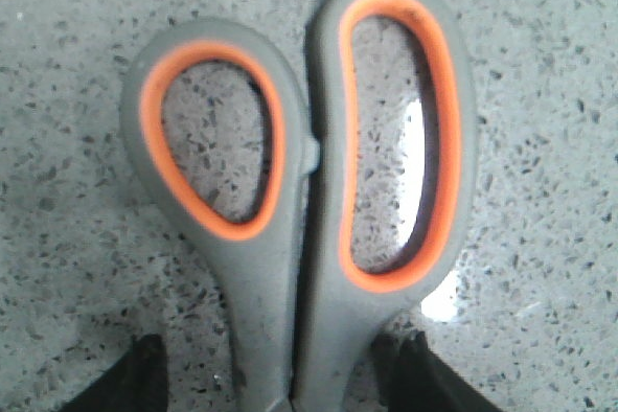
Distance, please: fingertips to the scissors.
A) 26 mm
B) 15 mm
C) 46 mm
B) 15 mm
